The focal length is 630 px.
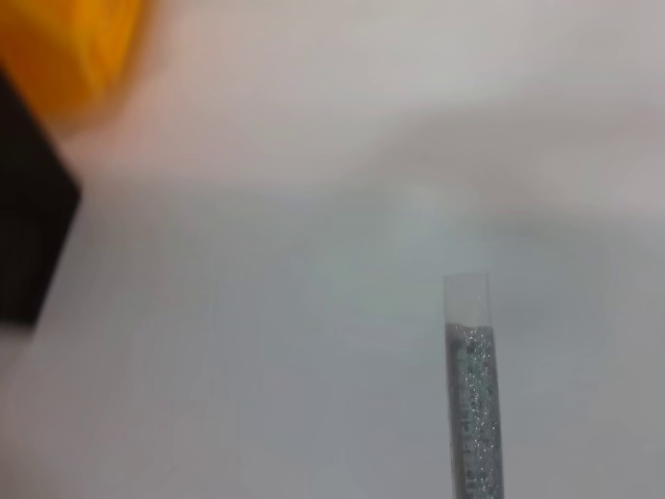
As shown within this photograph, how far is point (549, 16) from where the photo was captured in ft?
1.109

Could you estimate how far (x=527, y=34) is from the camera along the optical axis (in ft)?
1.096

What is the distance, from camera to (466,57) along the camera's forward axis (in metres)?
0.330

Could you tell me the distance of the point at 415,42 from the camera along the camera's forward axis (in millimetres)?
337

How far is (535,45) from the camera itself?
331 mm

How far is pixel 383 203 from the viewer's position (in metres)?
0.299
